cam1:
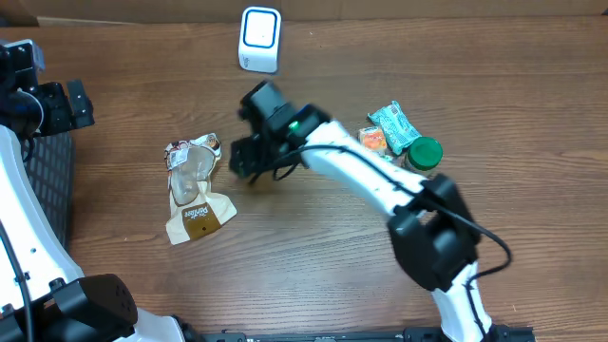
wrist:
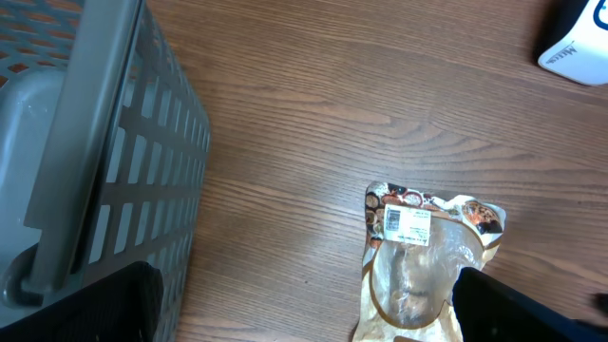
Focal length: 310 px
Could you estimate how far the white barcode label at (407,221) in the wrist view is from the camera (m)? About 0.338m.
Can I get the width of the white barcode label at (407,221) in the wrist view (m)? About 0.050m.
